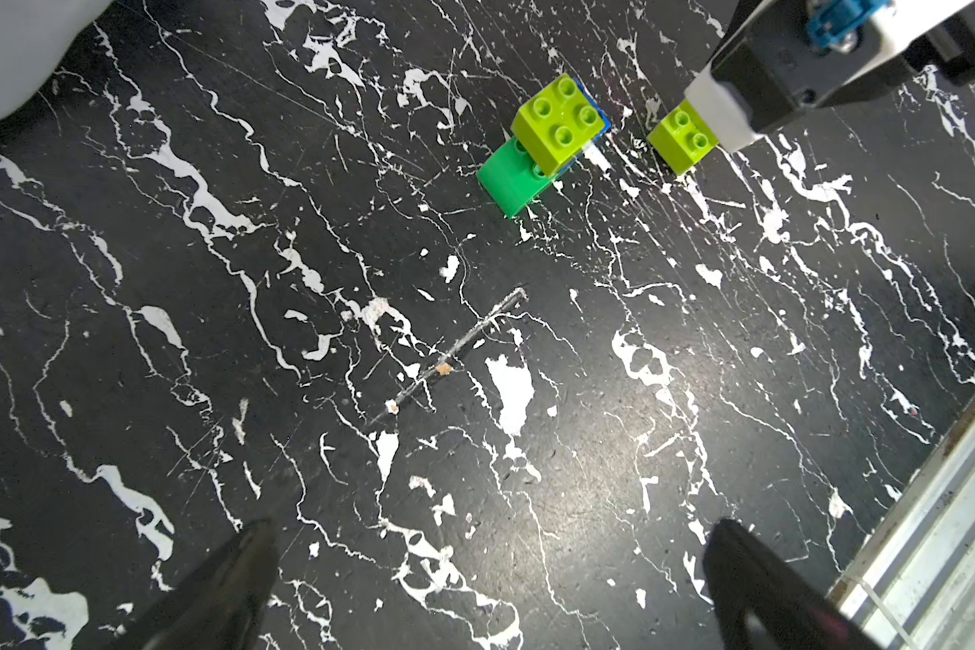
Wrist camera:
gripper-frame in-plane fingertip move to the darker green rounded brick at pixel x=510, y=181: right 0.01 meters, up 0.03 meters
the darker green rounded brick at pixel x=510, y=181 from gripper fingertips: 0.19 meters
